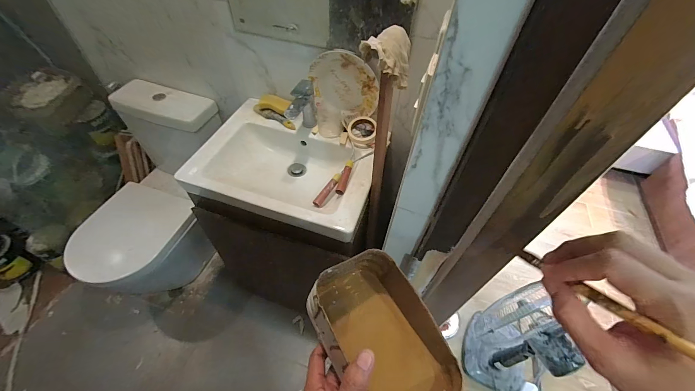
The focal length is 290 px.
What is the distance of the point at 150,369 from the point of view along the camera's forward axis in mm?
1344

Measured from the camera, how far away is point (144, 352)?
4.487 feet

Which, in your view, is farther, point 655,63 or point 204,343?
point 204,343

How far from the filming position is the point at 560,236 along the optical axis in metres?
1.70

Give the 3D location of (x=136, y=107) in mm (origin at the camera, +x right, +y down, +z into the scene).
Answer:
(-824, -343, 1145)

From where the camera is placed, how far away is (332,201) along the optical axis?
34.25 inches

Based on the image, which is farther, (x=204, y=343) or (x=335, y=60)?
(x=204, y=343)

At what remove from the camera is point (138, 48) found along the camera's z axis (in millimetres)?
1182

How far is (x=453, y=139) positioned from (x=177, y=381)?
1.64 m

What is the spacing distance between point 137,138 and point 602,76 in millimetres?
1683

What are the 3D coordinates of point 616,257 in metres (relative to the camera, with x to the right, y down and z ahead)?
(0.183, 0.042, 0.200)

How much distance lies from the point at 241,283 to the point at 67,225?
3.040 ft

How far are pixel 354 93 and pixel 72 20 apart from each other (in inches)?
44.30

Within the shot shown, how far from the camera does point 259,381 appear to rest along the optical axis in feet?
4.79

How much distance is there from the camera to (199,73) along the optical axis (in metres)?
1.14

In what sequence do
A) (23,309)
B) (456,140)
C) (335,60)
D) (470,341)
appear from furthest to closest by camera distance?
(23,309)
(470,341)
(335,60)
(456,140)

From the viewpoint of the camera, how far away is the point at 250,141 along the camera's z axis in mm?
1042

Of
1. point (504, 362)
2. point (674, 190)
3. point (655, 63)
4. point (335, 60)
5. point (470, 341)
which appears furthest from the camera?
point (674, 190)

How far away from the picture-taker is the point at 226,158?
956 millimetres

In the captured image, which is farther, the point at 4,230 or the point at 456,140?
the point at 4,230

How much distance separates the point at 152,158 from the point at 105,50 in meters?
0.49

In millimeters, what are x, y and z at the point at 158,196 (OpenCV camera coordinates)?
(-1021, 5, 1588)

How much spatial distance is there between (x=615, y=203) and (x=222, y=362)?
2.66 m
